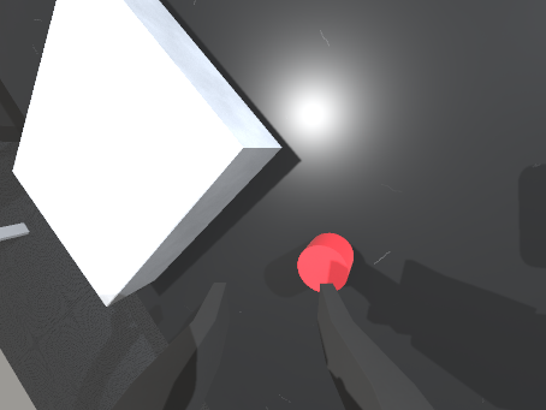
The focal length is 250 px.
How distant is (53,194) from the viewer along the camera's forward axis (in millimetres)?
221

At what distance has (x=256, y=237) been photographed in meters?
0.207

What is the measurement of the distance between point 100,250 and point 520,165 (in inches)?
11.44

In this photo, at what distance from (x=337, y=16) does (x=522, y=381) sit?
0.806ft

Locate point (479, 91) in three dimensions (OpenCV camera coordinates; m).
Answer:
(0.106, -0.058, 0.133)

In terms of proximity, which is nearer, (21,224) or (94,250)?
(94,250)

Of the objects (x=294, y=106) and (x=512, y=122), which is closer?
(x=512, y=122)

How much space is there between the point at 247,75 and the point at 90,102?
11.1 centimetres

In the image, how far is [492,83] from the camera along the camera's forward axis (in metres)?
0.130

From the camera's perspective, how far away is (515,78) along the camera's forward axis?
0.126 meters

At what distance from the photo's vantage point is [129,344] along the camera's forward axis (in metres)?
1.666

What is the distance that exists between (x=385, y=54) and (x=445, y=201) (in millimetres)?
91

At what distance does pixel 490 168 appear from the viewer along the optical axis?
5.39 inches

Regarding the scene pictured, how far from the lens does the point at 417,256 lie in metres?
0.160

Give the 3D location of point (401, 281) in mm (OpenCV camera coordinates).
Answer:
(85, 52, 167)

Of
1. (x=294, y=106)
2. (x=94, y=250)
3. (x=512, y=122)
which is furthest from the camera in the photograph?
(x=94, y=250)

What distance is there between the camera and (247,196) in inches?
8.00
